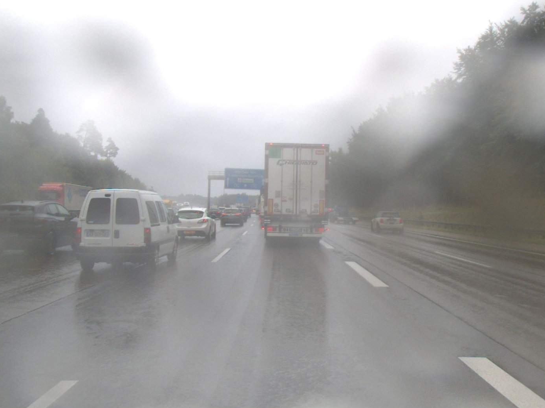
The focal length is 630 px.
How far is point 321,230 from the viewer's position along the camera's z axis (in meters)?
25.6

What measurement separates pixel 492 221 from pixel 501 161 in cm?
1412

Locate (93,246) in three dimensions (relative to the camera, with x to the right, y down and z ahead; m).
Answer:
(-4.05, 0.93, 14.55)

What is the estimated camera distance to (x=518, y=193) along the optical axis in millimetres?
55037

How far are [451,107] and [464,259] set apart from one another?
59944mm

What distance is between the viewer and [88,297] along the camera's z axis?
14486 mm

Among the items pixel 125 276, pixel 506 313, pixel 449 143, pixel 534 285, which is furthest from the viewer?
pixel 449 143

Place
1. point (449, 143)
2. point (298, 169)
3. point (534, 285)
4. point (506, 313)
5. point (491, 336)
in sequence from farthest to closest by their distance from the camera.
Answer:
1. point (449, 143)
2. point (298, 169)
3. point (534, 285)
4. point (506, 313)
5. point (491, 336)

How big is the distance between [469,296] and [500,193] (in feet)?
165

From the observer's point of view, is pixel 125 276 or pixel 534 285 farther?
pixel 125 276

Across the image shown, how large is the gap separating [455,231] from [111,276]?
128ft

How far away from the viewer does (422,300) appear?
10582 millimetres

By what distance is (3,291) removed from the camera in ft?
59.1

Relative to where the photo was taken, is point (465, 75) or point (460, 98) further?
point (460, 98)

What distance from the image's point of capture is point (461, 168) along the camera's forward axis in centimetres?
7493

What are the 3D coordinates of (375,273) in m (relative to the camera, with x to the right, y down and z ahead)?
(2.42, 1.57, 14.86)

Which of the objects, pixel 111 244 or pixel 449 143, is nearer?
pixel 111 244

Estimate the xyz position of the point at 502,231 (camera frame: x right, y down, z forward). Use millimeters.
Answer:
(15484, 1802, 42177)

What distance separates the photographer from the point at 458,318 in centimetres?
893

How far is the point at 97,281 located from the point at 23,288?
478 centimetres

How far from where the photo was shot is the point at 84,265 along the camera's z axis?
14.5 metres

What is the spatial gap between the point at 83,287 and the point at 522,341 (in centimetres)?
1015

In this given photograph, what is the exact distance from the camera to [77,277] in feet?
47.2
